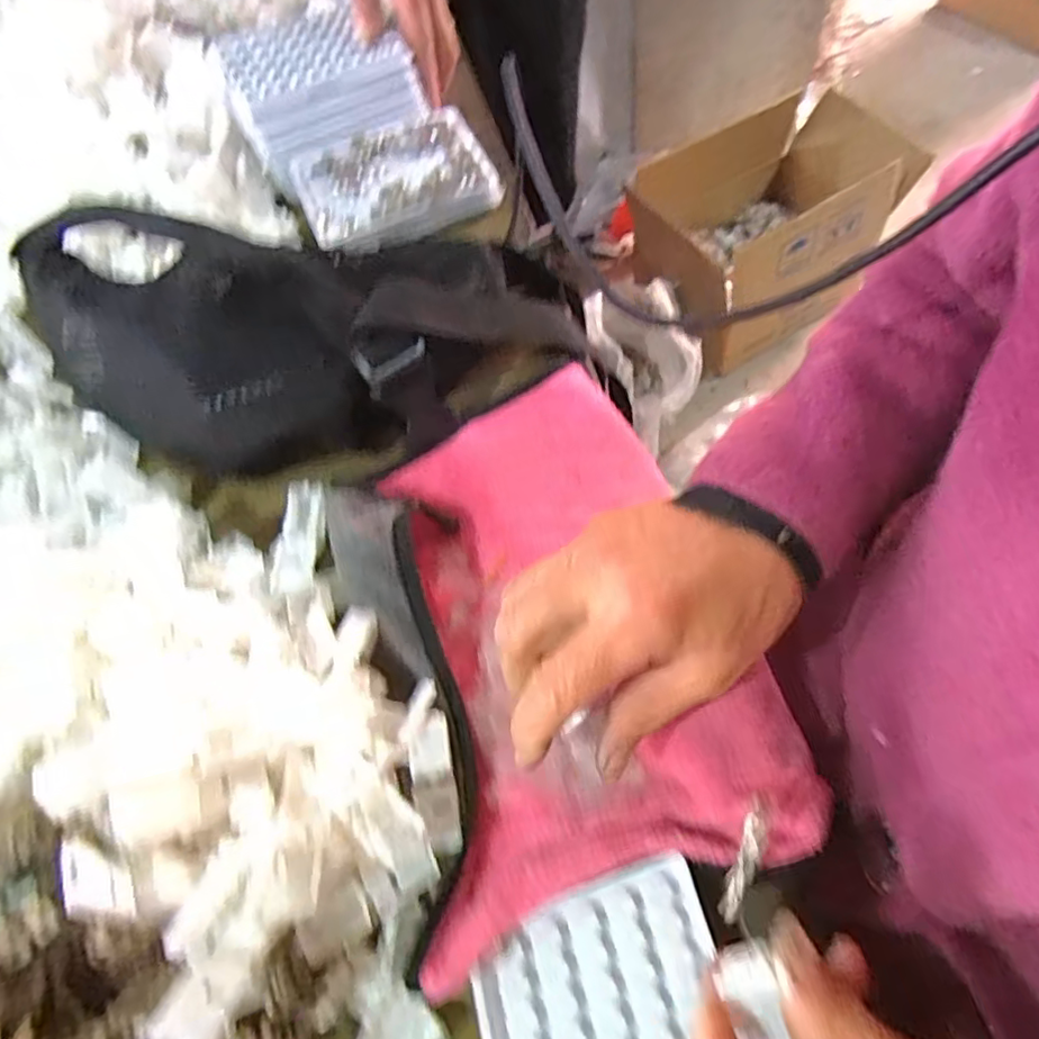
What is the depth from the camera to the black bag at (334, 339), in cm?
37.1
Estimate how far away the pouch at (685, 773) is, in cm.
32.7
